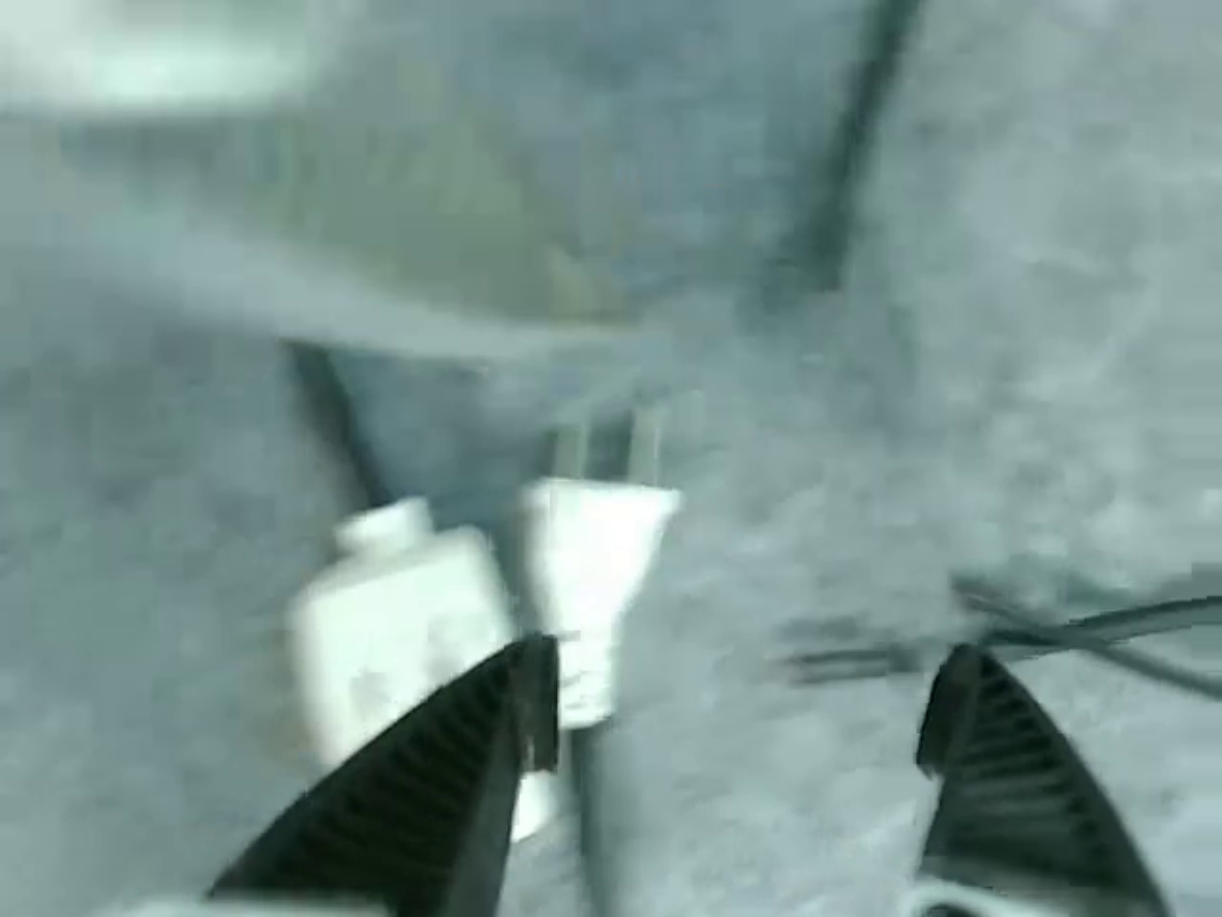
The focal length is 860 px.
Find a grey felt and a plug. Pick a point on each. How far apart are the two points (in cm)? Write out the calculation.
Grey felt: at (990, 409), depth ≈ 14.8 cm
Plug: at (596, 533), depth ≈ 14.5 cm
Difference in the image plane ≈ 7.0 cm
Depth difference = 14.8 − 14.5 = 0.3 cm
Straight-line distance = √(difference in the image plane² + depth difference²) = √(7.0² + 0.3²) = 7.0 cm
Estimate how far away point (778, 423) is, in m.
0.144
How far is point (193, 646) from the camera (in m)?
0.142
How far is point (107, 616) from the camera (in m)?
0.139
